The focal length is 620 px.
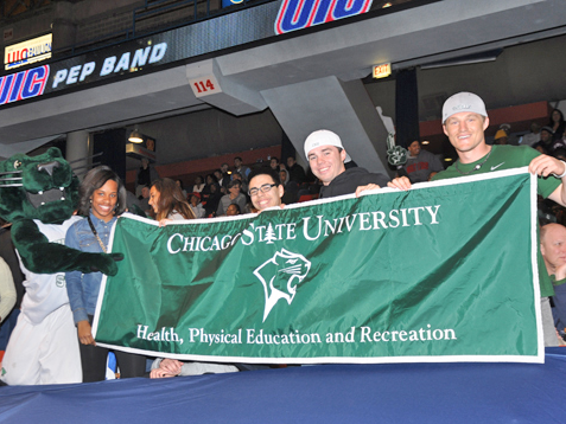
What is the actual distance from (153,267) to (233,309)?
68cm

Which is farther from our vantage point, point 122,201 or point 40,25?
point 40,25

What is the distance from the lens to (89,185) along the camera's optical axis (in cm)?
381

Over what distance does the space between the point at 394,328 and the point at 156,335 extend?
142 centimetres

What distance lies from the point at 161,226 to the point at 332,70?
840 centimetres

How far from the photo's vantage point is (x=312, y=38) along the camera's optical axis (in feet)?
35.4

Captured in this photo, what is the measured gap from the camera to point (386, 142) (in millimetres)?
13973

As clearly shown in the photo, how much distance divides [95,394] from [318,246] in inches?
51.5

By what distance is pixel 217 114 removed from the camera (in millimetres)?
20892

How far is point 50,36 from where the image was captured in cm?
1957

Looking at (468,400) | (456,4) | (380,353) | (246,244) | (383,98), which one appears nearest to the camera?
(468,400)

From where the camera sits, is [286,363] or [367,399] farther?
[286,363]

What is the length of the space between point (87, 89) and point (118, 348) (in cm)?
1072

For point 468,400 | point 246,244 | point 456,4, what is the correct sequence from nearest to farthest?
point 468,400
point 246,244
point 456,4

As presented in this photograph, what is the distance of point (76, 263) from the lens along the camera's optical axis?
3553mm

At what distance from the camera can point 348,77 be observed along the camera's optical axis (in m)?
12.0

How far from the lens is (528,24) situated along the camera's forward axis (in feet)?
31.9

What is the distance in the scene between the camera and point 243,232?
137 inches

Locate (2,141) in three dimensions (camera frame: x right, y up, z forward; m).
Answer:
(-7.16, 1.81, 15.66)

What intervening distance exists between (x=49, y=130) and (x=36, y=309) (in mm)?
12267

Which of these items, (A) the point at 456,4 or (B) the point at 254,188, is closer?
(B) the point at 254,188

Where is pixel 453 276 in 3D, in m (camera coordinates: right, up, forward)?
(0.77, -0.29, 2.78)

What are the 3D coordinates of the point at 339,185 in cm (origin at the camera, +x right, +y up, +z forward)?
(34, 16, 365)
